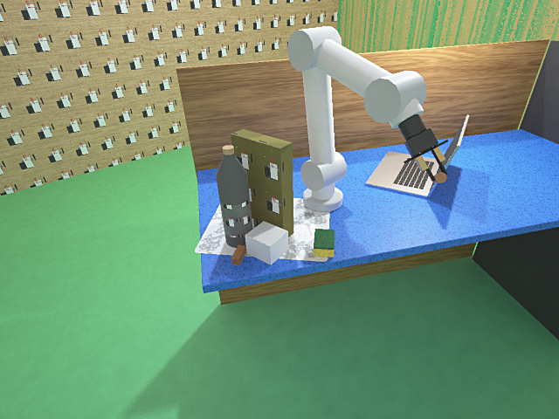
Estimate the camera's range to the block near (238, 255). It's roughly 97 centimeters from the lens.
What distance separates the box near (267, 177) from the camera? I'd say 97 centimeters.
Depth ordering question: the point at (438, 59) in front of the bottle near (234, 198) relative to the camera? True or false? False.
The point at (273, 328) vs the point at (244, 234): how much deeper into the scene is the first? It's 86 centimeters deeper.
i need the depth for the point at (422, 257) Roughly 220 centimeters from the viewpoint.
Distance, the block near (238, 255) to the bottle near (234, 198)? I'd say 17 centimeters.
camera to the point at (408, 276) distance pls Maybe 217 centimeters.
